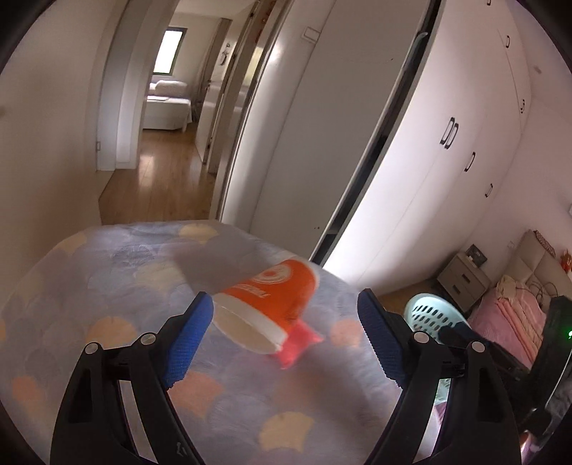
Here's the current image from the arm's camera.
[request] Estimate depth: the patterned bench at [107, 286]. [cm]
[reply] 18.0 cm
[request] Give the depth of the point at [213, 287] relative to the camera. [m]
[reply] 0.242 m
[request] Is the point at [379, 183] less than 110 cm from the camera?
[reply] Yes
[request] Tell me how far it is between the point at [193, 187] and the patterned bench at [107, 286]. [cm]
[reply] 186.9 cm
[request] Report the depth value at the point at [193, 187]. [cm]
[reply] 186.1 cm
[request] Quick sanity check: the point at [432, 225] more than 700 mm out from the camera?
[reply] Yes
